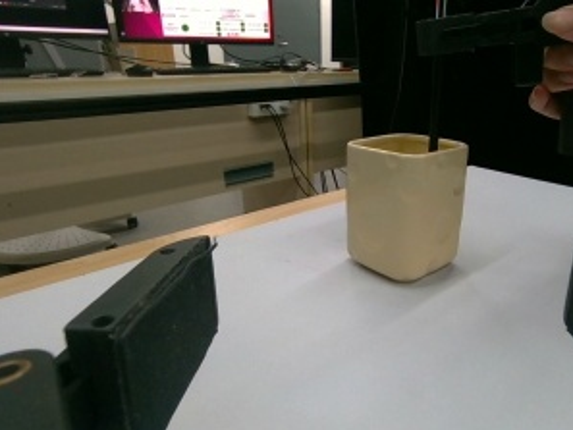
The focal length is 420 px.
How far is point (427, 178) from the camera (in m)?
0.314
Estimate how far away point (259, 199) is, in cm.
198.9
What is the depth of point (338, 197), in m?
0.629
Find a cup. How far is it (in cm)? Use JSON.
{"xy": [406, 178], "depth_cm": 31.1}
